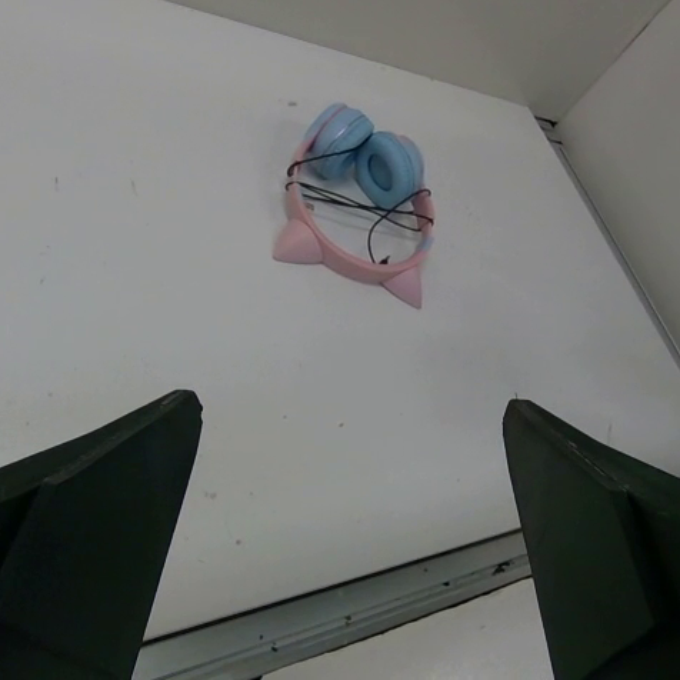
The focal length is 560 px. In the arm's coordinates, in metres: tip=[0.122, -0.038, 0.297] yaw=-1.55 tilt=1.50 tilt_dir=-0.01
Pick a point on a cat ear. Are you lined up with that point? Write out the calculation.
Cat ear: at (296, 245)
Where the gripper would land if it went straight down: (148, 594)
Offset right in the picture ≈ 0.065 m
Offset up in the picture ≈ 0.329 m
Picture right, in the arm's axes = (cos(yaw), sin(yaw)) = (cos(-1.55), sin(-1.55)) = (0.021, -1.000)
Picture up, in the arm's axes = (-sin(yaw), cos(yaw)) = (1.000, 0.021)
Move = offset right × picture right + offset up × picture up = 0.065 × (0.021, -1.000) + 0.329 × (1.000, 0.021) = (0.330, -0.058) m
New position = tip + move = (0.122, -0.038) + (0.330, -0.058) = (0.452, -0.096) m
Length of the move = √(0.330² + (-0.058)²) = 0.335 m
Lined up (within 0.02 m)? 0.335 ≥ 0.02, so no
